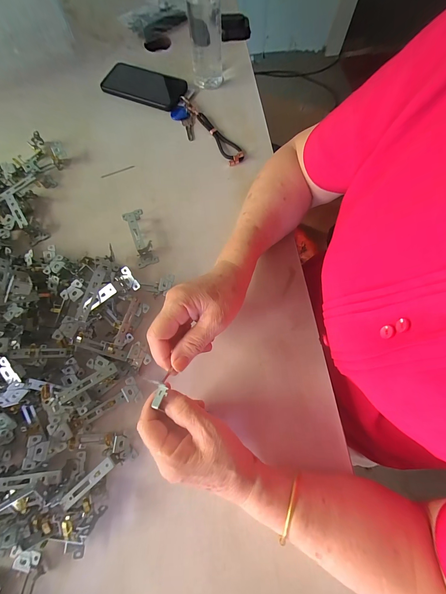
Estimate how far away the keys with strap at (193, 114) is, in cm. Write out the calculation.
Edges: (180, 98), (236, 165)
Physical size across the view ≈ 16.2 cm
Apparent size = √((236 - 180)² + (165 - 98)²) = 87 px
Focal length ≈ 250 px
Depth = focal length · physical size / apparent size = 250 · 16.2 / 87 = 46.6 cm
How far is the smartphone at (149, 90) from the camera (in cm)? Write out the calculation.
Edges: (107, 74), (184, 96)
Physical size across the view ≈ 16.2 cm
Apparent size = √((184 - 107)² + (96 - 74)²) = 80 px
Depth = focal length · physical size / apparent size = 250 · 16.2 / 80 = 50.6 cm
